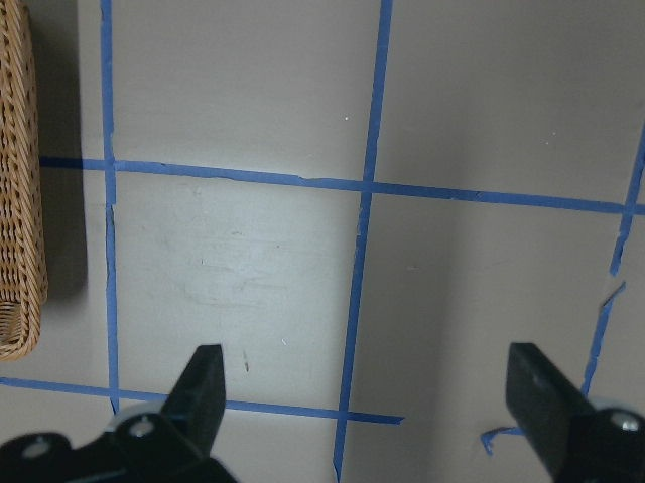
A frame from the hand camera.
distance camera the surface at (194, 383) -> It's 11.4 cm away.
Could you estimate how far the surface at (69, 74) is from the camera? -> 42.5 cm from the camera.
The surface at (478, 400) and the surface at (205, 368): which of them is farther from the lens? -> The surface at (478, 400) is more distant.
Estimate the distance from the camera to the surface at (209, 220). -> Looks like 44.4 cm.
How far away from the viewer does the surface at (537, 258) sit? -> Roughly 43.8 cm.
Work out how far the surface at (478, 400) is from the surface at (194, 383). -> Roughly 41.2 cm.
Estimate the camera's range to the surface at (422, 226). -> Around 43.7 cm.
